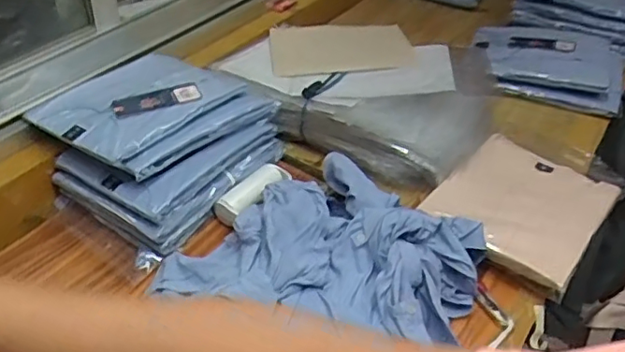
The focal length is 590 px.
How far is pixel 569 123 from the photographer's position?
45.85 inches

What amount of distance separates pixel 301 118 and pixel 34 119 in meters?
0.386

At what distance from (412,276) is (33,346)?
1.545ft

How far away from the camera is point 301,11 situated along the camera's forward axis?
50.41 inches

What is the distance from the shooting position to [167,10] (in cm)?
103.6

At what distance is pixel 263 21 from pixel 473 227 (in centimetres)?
69.1

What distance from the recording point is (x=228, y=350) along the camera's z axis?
311 mm

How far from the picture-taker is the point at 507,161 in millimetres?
910

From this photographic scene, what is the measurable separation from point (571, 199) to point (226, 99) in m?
0.520

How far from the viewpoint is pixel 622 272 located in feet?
7.202

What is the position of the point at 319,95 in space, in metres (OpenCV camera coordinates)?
(0.011, -0.128, 0.940)

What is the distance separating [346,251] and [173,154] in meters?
0.259

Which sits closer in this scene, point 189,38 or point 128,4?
point 128,4

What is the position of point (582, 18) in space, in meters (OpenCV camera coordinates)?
(0.573, -0.335, 1.259)

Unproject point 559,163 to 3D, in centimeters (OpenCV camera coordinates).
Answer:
(40.0, -2.0, 95.7)

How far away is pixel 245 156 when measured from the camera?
854mm

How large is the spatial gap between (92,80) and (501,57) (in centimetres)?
77.1

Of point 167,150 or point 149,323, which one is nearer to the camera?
point 149,323

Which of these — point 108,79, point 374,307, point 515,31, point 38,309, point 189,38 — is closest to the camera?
point 38,309

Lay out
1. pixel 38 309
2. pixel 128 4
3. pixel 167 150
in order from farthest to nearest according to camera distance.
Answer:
1. pixel 128 4
2. pixel 167 150
3. pixel 38 309

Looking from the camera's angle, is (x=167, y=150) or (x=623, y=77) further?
(x=623, y=77)

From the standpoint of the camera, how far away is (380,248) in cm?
71.8

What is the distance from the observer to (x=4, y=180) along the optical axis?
77.8cm
